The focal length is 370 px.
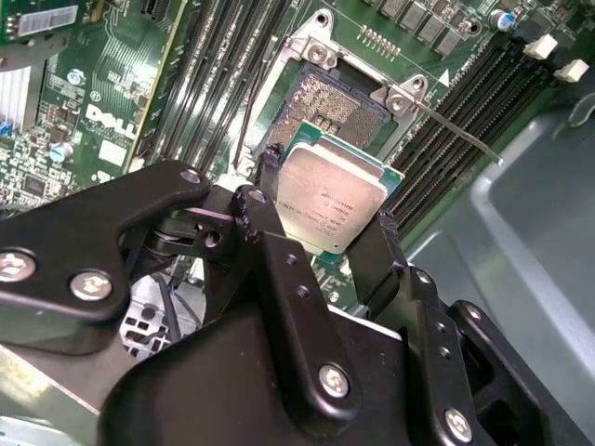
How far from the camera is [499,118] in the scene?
0.187 meters

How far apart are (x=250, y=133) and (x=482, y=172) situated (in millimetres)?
132

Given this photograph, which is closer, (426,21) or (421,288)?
(421,288)

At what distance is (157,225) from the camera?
0.098 meters

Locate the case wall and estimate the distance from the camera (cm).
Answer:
(521, 269), 16.3 cm

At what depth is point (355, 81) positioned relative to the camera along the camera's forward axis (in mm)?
180

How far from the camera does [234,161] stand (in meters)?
0.202

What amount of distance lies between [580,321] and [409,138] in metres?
0.112

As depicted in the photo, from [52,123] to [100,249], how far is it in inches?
6.64

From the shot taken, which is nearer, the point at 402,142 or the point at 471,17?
the point at 471,17

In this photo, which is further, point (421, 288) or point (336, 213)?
point (336, 213)

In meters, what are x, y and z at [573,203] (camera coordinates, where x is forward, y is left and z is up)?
(0.156, -0.119, 0.008)

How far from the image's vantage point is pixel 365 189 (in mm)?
143

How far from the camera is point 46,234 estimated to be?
65 millimetres

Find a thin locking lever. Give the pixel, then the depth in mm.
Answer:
[457,126], 187 mm

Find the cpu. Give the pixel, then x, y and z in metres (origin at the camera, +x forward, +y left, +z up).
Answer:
[332,194], at (0.144, -0.014, 0.010)

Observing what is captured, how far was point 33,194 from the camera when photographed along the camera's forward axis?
222 millimetres

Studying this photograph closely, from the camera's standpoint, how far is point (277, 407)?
0.201 ft

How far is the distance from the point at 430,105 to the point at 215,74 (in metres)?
0.109

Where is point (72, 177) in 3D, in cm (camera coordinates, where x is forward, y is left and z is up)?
(21.5, 13.2, 2.6)
